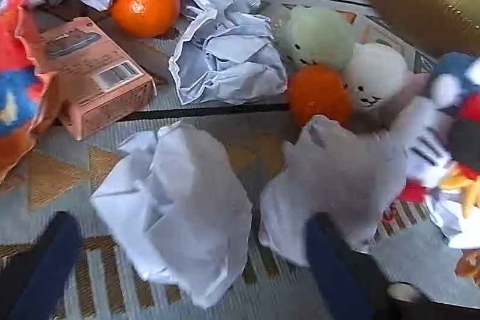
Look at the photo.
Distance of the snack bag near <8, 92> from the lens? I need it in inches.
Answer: ~5.0 inches
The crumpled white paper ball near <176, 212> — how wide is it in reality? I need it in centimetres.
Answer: ~4.2 centimetres
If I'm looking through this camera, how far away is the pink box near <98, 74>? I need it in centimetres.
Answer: ~16.0 centimetres
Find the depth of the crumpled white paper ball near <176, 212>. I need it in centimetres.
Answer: ~9.7 centimetres
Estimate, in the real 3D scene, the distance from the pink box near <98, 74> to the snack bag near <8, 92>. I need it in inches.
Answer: ~1.7 inches
